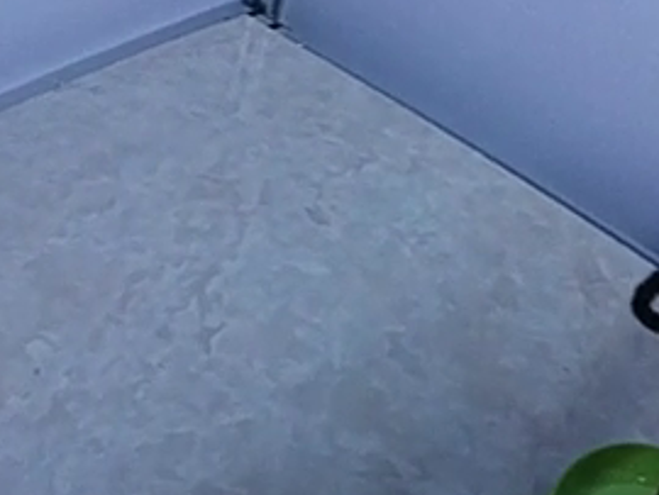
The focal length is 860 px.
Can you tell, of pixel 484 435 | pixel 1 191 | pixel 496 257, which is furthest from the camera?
pixel 496 257

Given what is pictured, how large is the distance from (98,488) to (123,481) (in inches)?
0.52

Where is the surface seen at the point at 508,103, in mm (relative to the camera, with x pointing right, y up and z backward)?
(160, 133, -771)

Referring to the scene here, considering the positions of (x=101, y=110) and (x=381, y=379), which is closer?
(x=381, y=379)

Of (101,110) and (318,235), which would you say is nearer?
(318,235)

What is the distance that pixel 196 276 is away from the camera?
53.1 centimetres

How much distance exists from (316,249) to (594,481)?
0.235 m

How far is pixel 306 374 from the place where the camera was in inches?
19.34

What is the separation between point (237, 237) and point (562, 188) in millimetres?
346

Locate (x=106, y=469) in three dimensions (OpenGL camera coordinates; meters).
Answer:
(-0.115, -0.108, -0.417)

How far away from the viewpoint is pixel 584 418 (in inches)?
20.06

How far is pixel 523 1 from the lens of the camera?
718 mm

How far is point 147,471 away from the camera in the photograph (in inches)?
16.60

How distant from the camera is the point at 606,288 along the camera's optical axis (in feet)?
2.006

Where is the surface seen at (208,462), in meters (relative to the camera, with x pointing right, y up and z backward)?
(-0.064, -0.108, -0.433)

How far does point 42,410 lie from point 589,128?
0.515m

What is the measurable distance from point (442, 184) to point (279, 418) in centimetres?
26.9

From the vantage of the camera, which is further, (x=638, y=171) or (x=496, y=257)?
(x=638, y=171)

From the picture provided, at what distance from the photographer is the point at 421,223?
2.031 feet

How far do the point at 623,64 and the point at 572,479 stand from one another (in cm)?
38.7

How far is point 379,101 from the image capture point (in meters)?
0.737

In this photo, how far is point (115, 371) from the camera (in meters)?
0.464

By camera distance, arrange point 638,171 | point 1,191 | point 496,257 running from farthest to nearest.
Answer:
point 638,171 → point 496,257 → point 1,191
